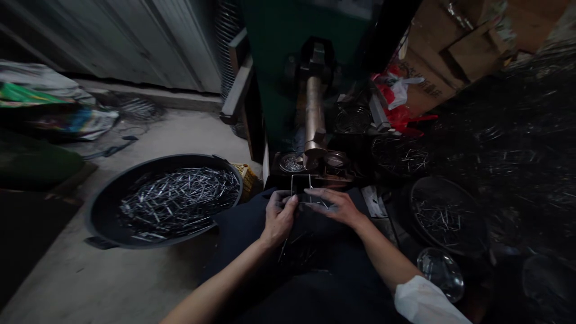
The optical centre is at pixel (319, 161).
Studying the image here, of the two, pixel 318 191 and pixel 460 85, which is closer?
pixel 318 191

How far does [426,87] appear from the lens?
802 mm

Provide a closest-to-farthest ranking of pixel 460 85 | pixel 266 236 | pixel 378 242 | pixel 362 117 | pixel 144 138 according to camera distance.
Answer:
pixel 266 236 → pixel 378 242 → pixel 362 117 → pixel 460 85 → pixel 144 138

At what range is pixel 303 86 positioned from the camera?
1.306 feet

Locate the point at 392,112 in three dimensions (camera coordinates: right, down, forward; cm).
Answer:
(42.4, -37.6, 81.5)

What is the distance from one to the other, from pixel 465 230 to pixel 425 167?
406mm

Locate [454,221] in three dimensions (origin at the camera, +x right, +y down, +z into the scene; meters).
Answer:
(0.600, 0.349, 0.625)

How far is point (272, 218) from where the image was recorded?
280 mm

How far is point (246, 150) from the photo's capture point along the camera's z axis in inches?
44.33

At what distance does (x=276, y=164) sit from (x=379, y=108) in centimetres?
68.2

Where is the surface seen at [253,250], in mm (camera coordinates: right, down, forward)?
(-122, 218, 263)

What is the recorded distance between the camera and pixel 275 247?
0.277 metres

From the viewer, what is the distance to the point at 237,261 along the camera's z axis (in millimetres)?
260

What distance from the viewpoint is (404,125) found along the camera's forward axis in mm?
816

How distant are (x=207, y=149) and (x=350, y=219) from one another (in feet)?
3.892

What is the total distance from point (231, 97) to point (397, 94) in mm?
593

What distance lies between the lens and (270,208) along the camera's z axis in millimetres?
294

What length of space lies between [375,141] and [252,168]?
2.880 feet

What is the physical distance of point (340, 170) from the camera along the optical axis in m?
0.892

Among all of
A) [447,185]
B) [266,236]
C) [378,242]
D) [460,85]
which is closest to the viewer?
[266,236]

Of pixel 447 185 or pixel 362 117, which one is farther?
pixel 447 185

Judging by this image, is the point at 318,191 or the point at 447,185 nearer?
the point at 318,191

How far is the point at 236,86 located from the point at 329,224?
55.4 centimetres
